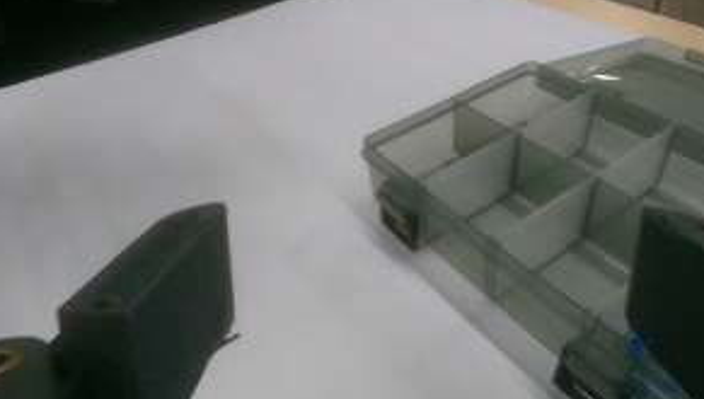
Seen from the camera, the spot at pixel [151, 395] lies at a depth of 7 cm.
The z-distance from the camera to the spot at pixel [105, 390] is 6 cm.
Between the spot at pixel [417, 259] and the spot at pixel [291, 197], the greater distance from the camera belongs to the spot at pixel [291, 197].
The range from the camera to the spot at pixel [308, 255] is 27 cm.
Looking through the camera, the spot at pixel [146, 110] is about 41 cm away.
